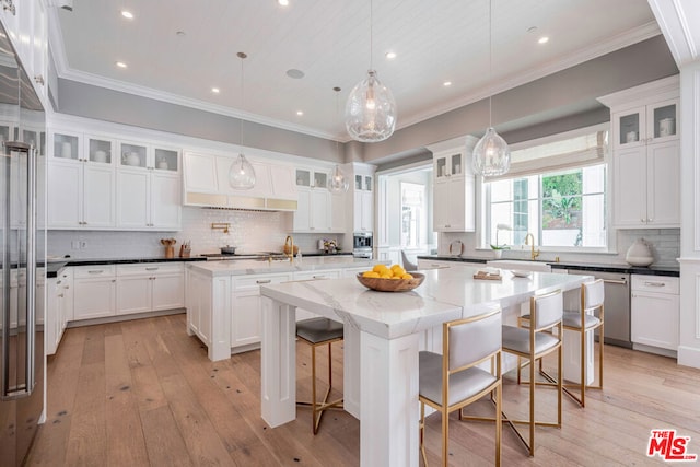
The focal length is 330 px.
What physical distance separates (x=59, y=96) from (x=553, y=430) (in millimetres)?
6136

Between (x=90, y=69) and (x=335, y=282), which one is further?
(x=90, y=69)

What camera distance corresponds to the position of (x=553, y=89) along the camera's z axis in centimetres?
402

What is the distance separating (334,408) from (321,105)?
452 cm

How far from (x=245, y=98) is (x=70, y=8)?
2.53 meters

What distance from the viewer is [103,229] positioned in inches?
179

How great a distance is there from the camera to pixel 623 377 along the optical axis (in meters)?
2.75

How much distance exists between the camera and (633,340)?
3.36 metres

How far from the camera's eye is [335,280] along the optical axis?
2.35 meters

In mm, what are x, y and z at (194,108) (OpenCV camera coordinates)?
(-2467, -1973, 5234)

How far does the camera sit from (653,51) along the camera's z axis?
329cm

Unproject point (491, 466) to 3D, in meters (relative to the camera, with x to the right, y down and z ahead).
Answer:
(0.73, 1.19, 1.70)

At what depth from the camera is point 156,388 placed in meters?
2.57

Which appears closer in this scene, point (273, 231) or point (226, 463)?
point (226, 463)

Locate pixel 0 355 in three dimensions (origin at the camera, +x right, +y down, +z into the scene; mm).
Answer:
(-1449, 508, 1371)

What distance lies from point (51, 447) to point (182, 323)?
268cm

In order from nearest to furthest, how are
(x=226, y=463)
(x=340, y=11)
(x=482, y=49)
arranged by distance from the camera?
(x=226, y=463) < (x=340, y=11) < (x=482, y=49)

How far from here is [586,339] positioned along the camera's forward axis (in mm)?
2588

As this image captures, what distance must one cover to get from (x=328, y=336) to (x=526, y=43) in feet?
12.1

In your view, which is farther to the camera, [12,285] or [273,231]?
[273,231]

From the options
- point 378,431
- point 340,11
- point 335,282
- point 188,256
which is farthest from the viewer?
point 188,256

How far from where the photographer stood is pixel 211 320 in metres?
3.12

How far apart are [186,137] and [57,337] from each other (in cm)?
317
